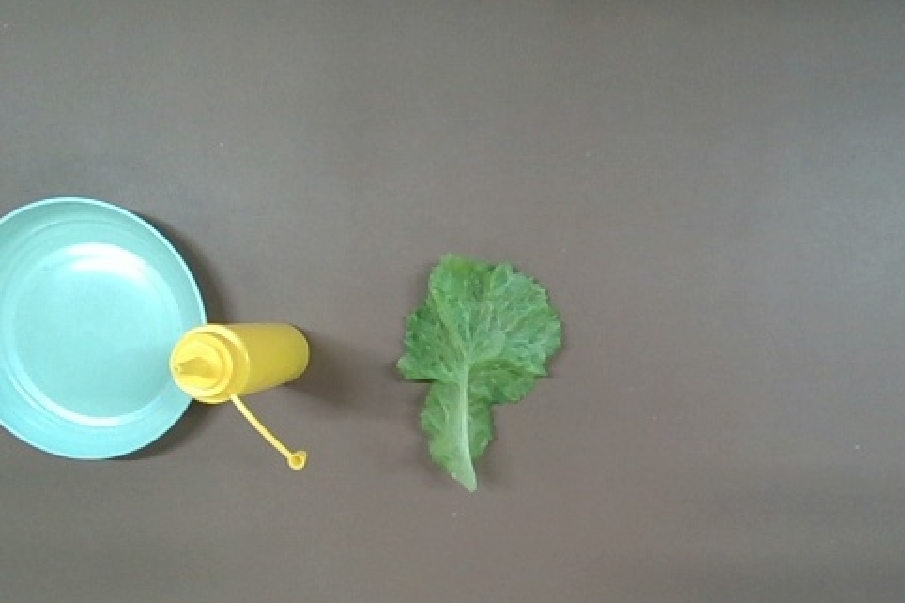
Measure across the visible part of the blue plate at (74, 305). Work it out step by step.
True span ~ 19.8 cm
Opposite edges: (52, 452), (98, 201)
Span in pixels = sqrt((98 - 52)**2 + (452 - 201)**2) = 255 px
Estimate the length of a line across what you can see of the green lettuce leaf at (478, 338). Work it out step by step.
True span ~ 13.9 cm
Opposite edges: (424, 427), (519, 272)
Span in pixels = sqrt((519 - 424)**2 + (427 - 272)**2) = 182 px
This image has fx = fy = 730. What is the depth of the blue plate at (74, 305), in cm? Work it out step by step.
Depth = focal length * true span / span in pixels = 730 * 19.8 / 255 = 56.7 cm
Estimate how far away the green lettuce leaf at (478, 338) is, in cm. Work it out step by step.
Depth = focal length * true span / span in pixels = 730 * 13.9 / 182 = 55.8 cm
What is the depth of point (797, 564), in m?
0.584
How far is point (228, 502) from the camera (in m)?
0.591
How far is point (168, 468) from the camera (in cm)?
58.9
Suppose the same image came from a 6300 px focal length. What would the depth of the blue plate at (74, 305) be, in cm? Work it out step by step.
Depth = focal length * true span / span in pixels = 6300 * 19.8 / 255 = 489.2 cm
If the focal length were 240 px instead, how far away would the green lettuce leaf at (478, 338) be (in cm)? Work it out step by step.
Depth = focal length * true span / span in pixels = 240 * 13.9 / 182 = 18.3 cm
